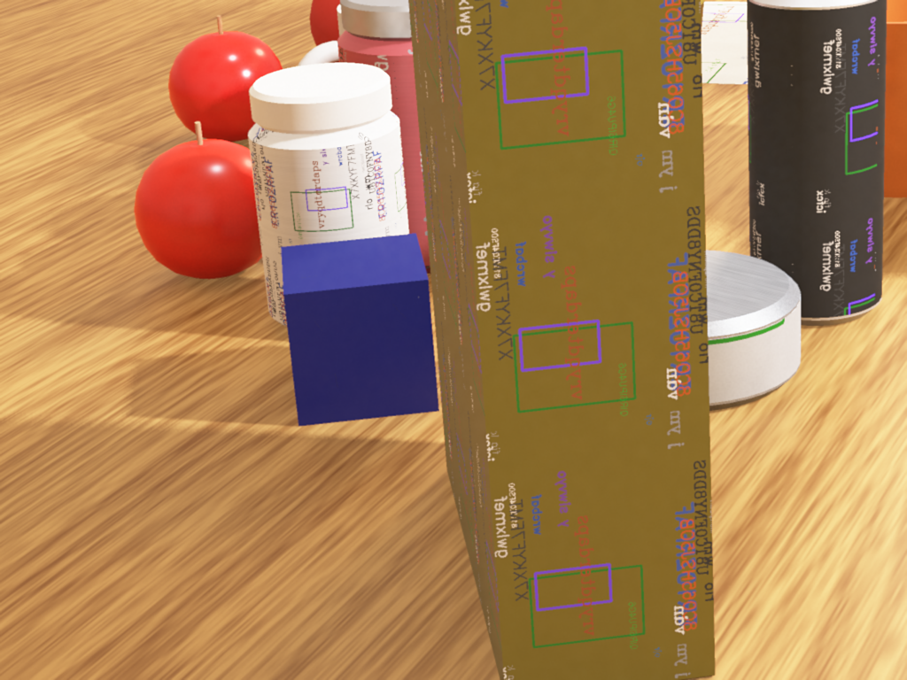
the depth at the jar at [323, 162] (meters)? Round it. 0.74 meters
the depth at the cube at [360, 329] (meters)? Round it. 0.68 meters
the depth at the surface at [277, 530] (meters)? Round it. 0.62 meters
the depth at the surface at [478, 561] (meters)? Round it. 0.56 meters
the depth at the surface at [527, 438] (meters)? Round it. 0.49 meters
